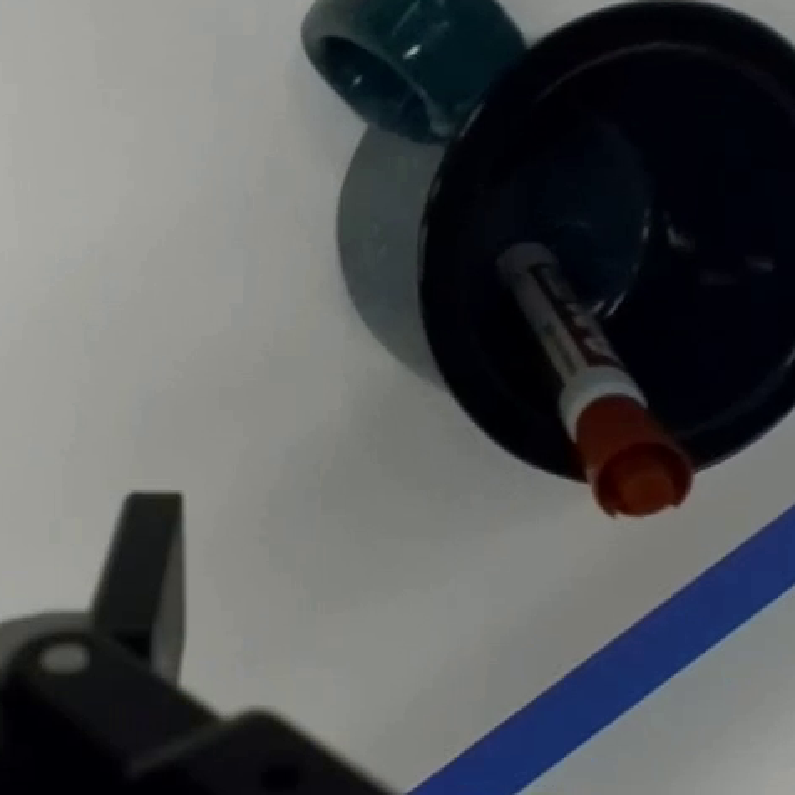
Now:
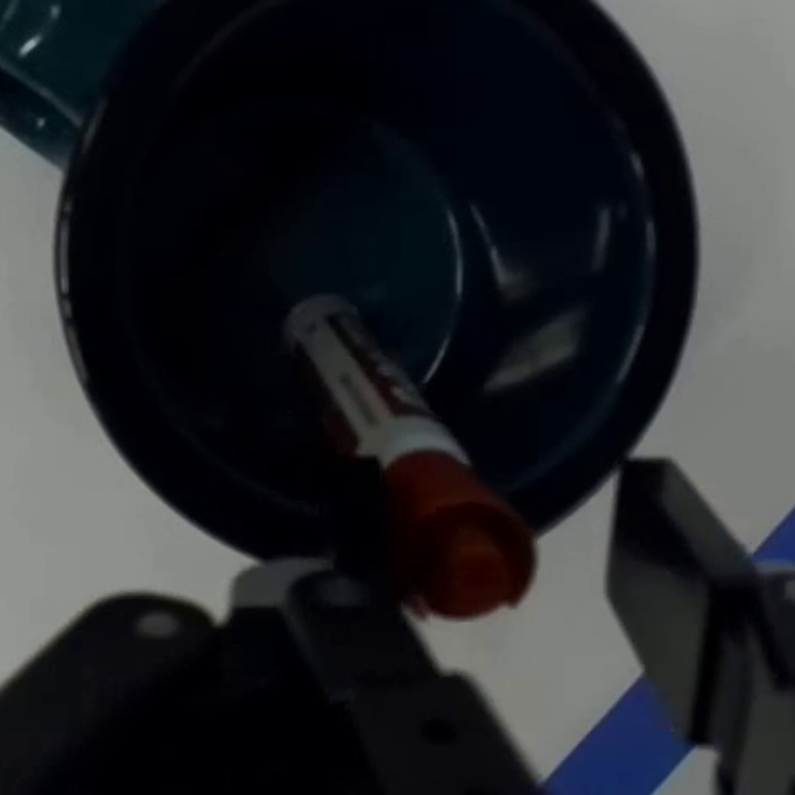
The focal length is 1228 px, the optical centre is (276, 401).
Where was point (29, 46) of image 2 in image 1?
[413, 50]
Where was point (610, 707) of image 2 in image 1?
[672, 592]
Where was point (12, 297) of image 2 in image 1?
[293, 204]
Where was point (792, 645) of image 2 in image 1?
on the gripper
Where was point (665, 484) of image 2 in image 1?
on the gripper
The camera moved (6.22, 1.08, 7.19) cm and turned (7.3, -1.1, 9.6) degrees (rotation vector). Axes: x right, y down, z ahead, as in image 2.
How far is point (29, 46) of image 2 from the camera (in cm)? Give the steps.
Same point in image 1: (413, 50)
Lens distortion: small
With the camera's turn undone = (413, 50) rotated by (-7.3, 1.1, -9.6) degrees = (387, 194)
Disparity in x = 387 - 29 = 358 px
Pixels from centre = 387 - 276 = 111 px
Depth = (focal length * move right - pixels from centre * move ahead) / disparity = (1228 * 6.22 - 111 * 7.19) / 358 = (7638.16 - 798.09) / 358 = 6840.07 / 358 = 19.1 cm
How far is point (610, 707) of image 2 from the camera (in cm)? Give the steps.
Same point in image 1: (672, 592)
Lens distortion: small
With the camera's turn undone = (672, 592) rotated by (-7.3, 1.1, -9.6) degrees = (749, 684)
Disparity in x = 749 - 610 = 139 px
Pixels from centre = 749 - 276 = 473 px
Depth = (focal length * move right - pixels from centre * move ahead) / disparity = (1228 * 6.22 - 473 * 7.19) / 139 = (7638.16 - 3400.87) / 139 = 4237.29 / 139 = 30.5 cm
